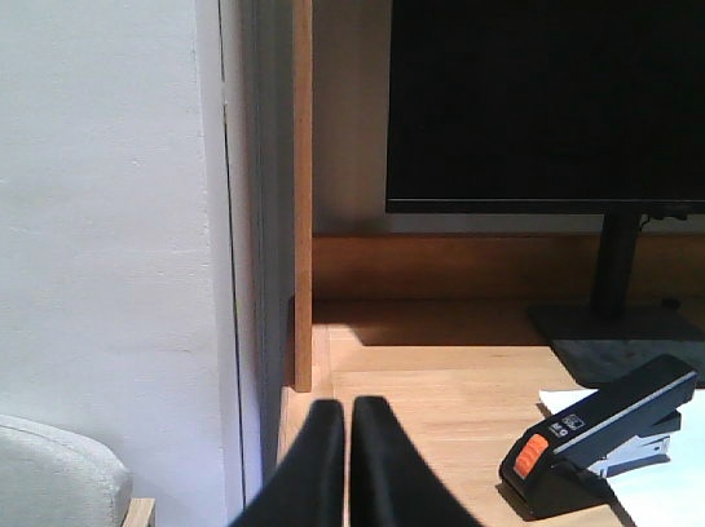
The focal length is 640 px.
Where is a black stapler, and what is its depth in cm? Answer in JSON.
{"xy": [611, 433], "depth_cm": 43.7}
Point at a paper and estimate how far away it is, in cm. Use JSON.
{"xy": [703, 506], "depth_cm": 43.8}
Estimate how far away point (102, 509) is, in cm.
51.4
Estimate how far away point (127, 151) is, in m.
0.487
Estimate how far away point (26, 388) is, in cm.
55.5
